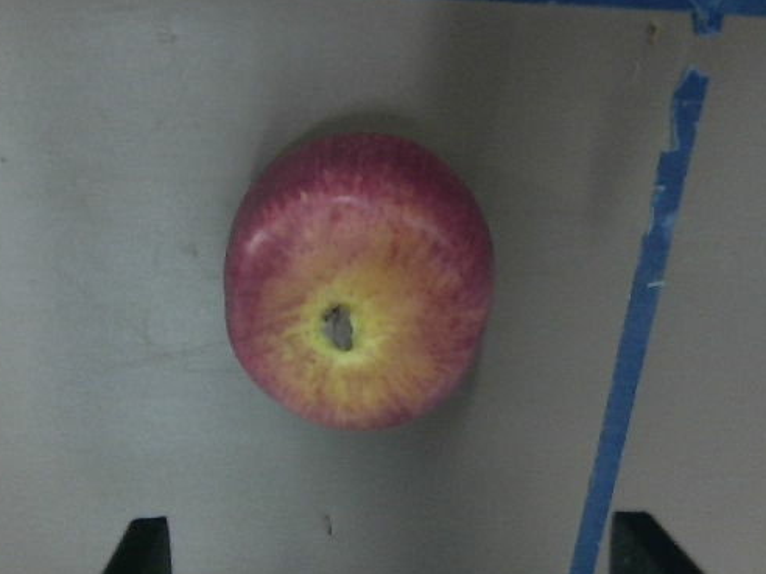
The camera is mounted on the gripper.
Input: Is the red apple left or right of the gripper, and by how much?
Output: 0.6 cm left
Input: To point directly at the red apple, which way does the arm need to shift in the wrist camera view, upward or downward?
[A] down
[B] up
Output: B
